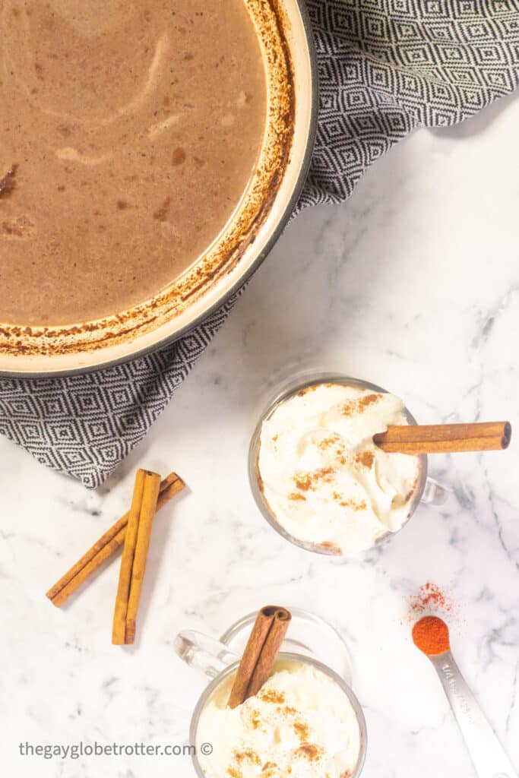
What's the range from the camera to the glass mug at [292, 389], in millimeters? 507 mm
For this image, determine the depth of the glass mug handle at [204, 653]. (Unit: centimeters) 52 cm
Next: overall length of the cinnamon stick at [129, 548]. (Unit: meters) 0.08 m
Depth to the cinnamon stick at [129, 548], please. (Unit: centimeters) 52 cm
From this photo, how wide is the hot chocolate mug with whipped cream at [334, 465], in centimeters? 8 cm
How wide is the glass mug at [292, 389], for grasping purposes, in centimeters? 8 cm
